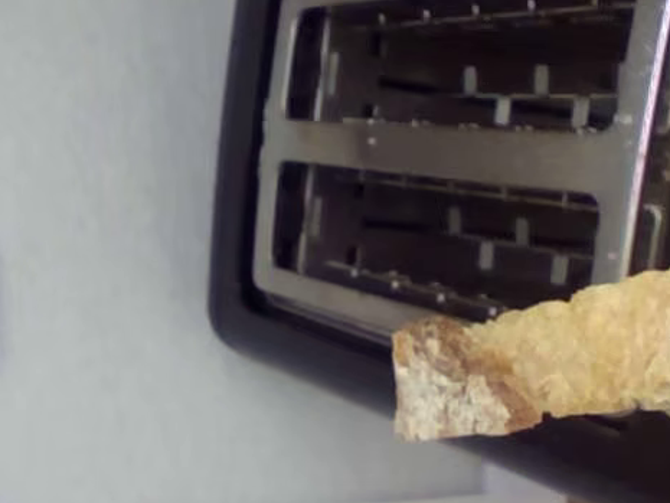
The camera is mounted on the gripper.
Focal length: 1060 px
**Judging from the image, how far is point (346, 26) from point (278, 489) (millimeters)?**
270 mm or so.

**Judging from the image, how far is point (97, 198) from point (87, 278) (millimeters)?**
52 mm or so.

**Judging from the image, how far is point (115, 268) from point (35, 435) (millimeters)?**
110 mm or so.

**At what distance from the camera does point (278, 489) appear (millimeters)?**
The camera is 625 mm from point (278, 489).

